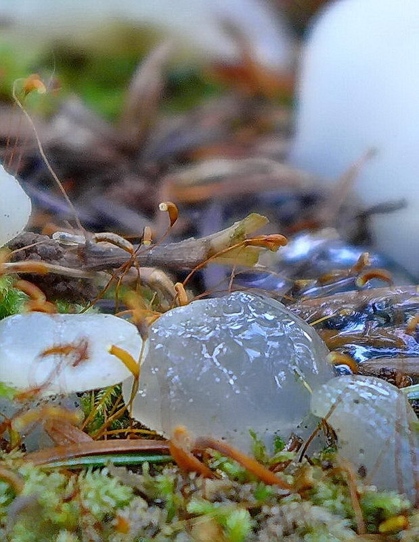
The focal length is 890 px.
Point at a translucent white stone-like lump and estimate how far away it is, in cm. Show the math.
Location: (229, 369)
Edge pixels: (124, 385), (327, 353)
Size in pixels = √((327 − 124)² + (385 − 353)²) = 206 px
Real size ≈ 2.1 cm
Distance = focal length × real size ÷ size in pixels = 890 × 2.1 ÷ 206 = 9.1 cm
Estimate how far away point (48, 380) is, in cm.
8.5
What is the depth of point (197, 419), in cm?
8.8
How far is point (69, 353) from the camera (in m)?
0.087
